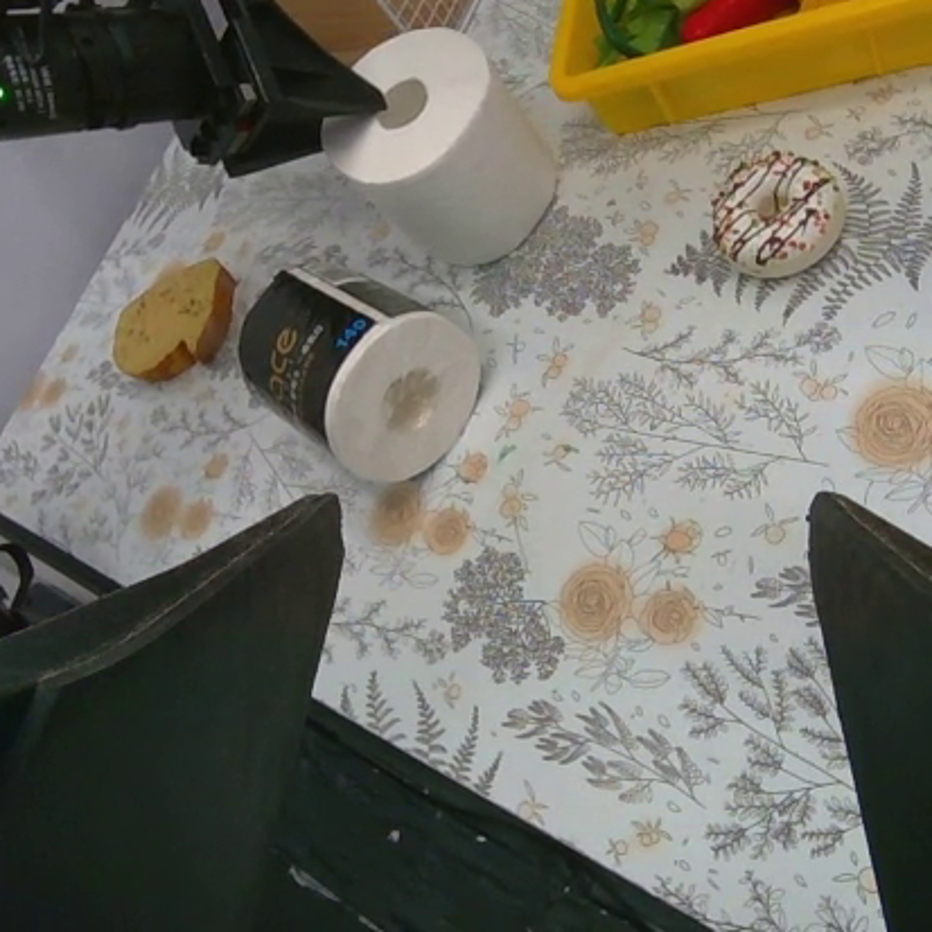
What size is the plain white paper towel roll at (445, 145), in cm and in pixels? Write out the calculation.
Physical size: about 14.7 cm
Edge pixels: (359, 59), (532, 232)
Size in pixels = sqrt((532 - 359)^2 + (232 - 59)^2) = 245 px
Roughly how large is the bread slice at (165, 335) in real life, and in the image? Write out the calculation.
Physical size: about 10.9 cm
Edge pixels: (125, 373), (229, 276)
Size in pixels = sqrt((229 - 125)^2 + (373 - 276)^2) = 142 px
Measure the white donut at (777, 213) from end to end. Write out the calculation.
Physical size: about 6.7 cm
Edge pixels: (714, 215), (845, 215)
Size in pixels = 845 - 714 = 131 px
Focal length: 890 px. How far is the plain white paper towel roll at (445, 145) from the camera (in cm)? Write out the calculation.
Distance = focal length * physical size / size in pixels = 890 * 14.7 / 245 = 53.4 cm
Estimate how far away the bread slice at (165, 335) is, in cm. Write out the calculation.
Distance = focal length * physical size / size in pixels = 890 * 10.9 / 142 = 68.3 cm
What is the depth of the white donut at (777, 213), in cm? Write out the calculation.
Distance = focal length * physical size / size in pixels = 890 * 6.7 / 131 = 45.5 cm
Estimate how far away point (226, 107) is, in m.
0.462
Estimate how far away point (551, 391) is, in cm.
51.6
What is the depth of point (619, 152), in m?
0.570
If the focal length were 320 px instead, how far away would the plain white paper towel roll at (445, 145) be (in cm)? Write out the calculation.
Distance = focal length * physical size / size in pixels = 320 * 14.7 / 245 = 19.2 cm
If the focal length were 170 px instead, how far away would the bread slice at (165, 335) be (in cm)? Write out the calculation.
Distance = focal length * physical size / size in pixels = 170 * 10.9 / 142 = 13.0 cm
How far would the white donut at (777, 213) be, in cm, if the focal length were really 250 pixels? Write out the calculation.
Distance = focal length * physical size / size in pixels = 250 * 6.7 / 131 = 12.8 cm
